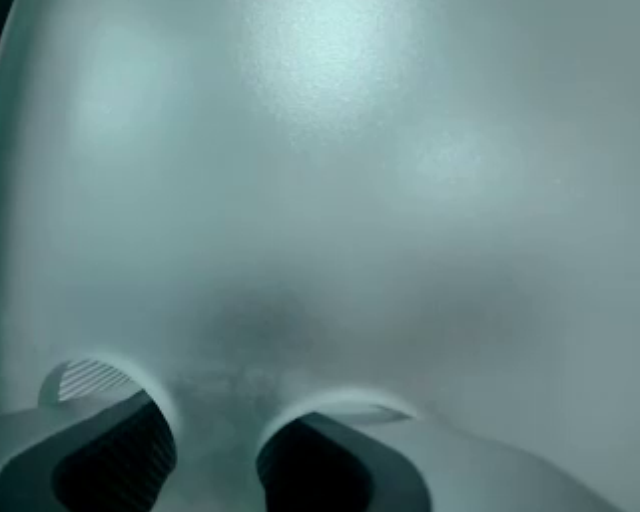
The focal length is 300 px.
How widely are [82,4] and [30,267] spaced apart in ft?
0.415

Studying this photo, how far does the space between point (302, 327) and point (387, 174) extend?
0.060m

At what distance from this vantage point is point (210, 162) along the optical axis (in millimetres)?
96

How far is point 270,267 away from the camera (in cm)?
10.1

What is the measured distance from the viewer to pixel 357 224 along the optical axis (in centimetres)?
10.4

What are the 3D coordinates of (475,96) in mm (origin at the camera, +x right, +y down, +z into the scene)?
(60, -56, 104)

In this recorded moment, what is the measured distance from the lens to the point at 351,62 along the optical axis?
0.101 meters

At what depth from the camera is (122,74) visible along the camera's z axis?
89 mm

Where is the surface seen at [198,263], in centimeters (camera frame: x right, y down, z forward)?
(-4.2, 0.3, 9.8)

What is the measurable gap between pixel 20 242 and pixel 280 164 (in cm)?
11.5

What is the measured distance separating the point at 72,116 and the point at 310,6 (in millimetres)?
106

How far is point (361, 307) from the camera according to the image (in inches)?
4.18

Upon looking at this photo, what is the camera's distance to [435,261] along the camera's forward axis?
107 millimetres

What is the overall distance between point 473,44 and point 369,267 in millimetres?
94

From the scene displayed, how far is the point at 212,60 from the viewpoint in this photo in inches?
3.69

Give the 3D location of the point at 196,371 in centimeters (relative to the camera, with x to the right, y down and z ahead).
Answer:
(-4.3, 4.3, 10.0)

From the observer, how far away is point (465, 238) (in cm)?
10.7

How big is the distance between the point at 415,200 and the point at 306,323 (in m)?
0.056
